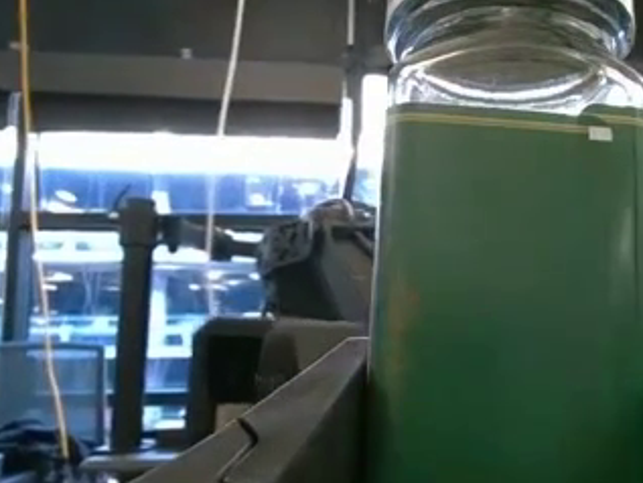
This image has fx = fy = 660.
please estimate depth for the point at 76,45
Answer:
3.26 metres
Tell me the depth offset from the point at 303,382 to the point at 380,72.
Answer:
3.05 metres
Can you tell how far the point at 201,376 is from the camera?
Answer:
0.20 metres
How far back from the lens is the point at 398,110?
Answer:
0.09 metres
In this picture, how far from the camera is the point at 331,65?
Answer:
3.20 metres
Straight-line distance, the point at 325,21 to the point at 303,382?
Answer:
3.32 metres
Distance of the point at 325,21 from the lens?
Answer:
3.23 metres
